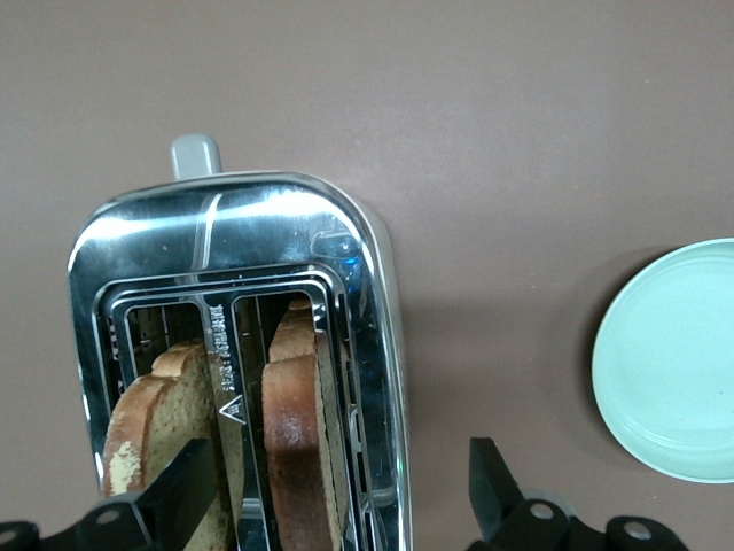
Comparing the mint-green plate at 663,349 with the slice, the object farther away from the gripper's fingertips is the mint-green plate.
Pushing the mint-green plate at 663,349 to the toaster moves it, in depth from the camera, closer
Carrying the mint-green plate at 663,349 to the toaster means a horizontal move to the left in the frame.
